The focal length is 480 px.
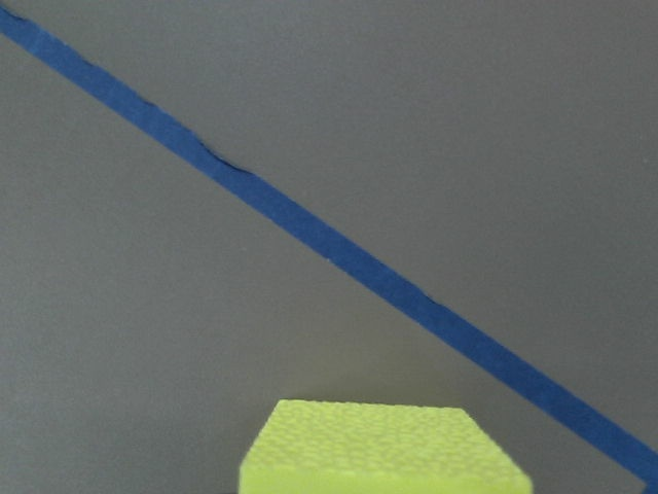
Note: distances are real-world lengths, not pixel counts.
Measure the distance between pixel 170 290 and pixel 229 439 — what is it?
5.5 cm

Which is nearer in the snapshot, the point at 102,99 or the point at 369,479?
the point at 369,479

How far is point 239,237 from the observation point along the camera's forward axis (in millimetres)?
168

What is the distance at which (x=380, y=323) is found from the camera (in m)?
0.17

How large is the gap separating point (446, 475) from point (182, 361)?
0.328 ft

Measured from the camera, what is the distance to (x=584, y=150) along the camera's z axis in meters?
0.17

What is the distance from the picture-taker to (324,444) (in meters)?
0.12

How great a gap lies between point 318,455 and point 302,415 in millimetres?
35

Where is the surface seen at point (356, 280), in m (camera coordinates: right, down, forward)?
(0.009, 0.011, 0.166)

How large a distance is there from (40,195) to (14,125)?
0.03 meters

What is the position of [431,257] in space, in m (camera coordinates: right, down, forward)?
(0.036, 0.003, 0.166)

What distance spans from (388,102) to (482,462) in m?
0.12

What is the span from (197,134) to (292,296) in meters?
0.07

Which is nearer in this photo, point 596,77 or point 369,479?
point 369,479

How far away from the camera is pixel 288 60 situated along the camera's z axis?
0.562 feet

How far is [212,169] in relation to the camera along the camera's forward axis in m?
0.17

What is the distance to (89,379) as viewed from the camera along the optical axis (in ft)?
0.55

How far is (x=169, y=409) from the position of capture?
0.540 feet

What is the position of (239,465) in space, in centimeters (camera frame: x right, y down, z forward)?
(-3.1, 7.4, 16.3)

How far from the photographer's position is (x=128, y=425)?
165 millimetres
